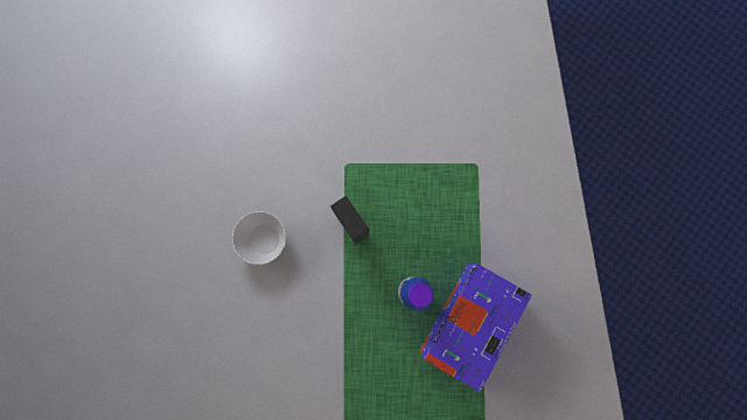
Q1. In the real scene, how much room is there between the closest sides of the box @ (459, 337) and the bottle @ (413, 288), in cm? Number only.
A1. 3

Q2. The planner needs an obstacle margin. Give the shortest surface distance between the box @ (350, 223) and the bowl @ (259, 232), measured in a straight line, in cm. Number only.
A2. 8

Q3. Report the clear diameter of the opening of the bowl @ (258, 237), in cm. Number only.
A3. 8

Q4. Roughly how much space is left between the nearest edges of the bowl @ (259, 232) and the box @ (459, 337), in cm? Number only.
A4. 26

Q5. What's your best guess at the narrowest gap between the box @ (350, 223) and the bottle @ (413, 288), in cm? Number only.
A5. 9

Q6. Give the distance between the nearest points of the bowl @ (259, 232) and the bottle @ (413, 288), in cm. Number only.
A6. 18

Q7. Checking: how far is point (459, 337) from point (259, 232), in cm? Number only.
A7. 35

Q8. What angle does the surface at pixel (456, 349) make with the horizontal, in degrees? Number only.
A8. 0

